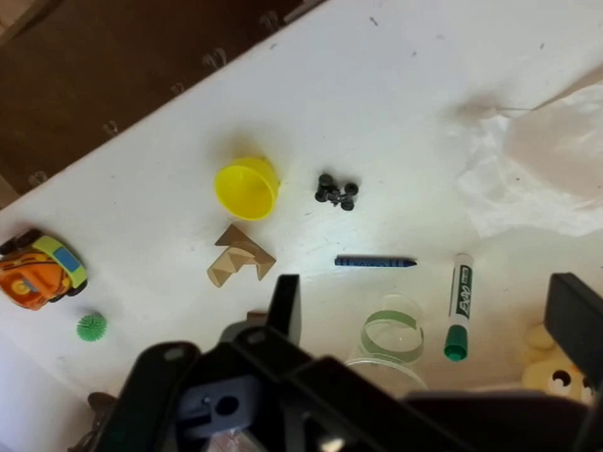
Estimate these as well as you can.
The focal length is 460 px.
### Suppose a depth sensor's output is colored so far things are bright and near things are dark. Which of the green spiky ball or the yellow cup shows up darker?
the yellow cup

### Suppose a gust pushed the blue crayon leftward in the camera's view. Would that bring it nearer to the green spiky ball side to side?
yes

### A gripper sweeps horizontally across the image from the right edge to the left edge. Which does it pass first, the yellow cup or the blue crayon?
the blue crayon

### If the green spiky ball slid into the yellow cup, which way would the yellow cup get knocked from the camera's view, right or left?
right

